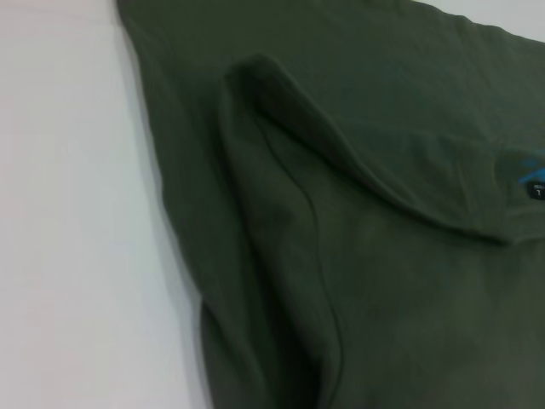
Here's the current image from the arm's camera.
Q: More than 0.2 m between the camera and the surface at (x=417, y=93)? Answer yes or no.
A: yes
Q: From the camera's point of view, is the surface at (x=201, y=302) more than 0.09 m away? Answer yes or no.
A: yes
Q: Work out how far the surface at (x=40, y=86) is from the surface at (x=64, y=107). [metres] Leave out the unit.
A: 0.015
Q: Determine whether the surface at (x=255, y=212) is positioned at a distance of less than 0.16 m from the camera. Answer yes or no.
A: no
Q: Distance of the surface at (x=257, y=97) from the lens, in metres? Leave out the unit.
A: 0.304
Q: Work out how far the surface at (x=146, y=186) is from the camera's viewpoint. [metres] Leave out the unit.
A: 0.243
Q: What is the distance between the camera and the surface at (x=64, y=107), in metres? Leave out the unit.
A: 0.247
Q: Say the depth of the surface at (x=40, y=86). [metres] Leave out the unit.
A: 0.246
